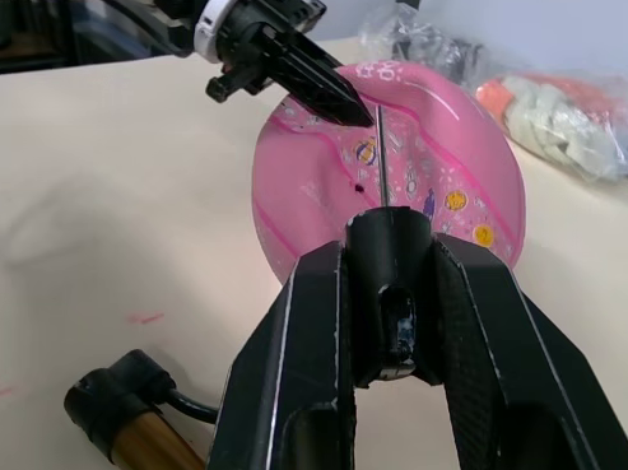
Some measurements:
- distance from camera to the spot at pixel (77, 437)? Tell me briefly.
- From where the picture was taken, the spot at pixel (77, 437) is about 26 cm away.
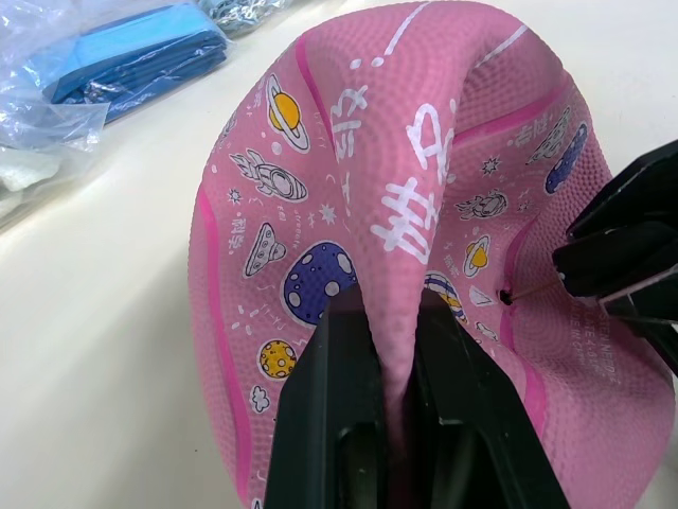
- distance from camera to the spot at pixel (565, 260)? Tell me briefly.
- From where the picture was taken, the spot at pixel (565, 260) is about 13 cm away.
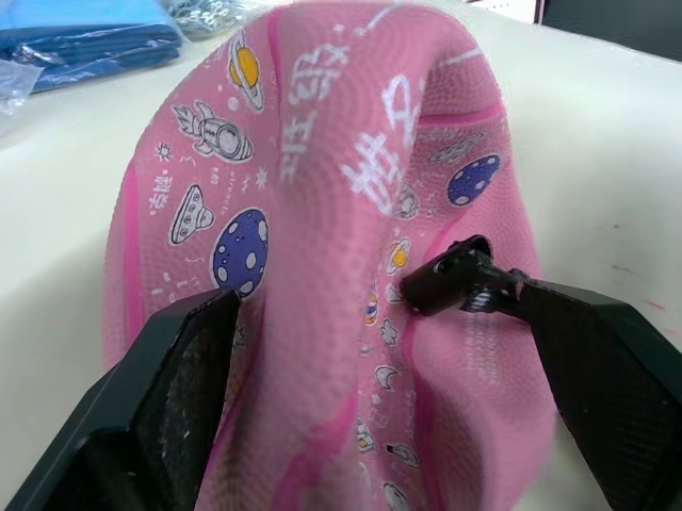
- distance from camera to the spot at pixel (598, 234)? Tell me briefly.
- From where the picture was taken, the spot at pixel (598, 234) is about 29 cm away.
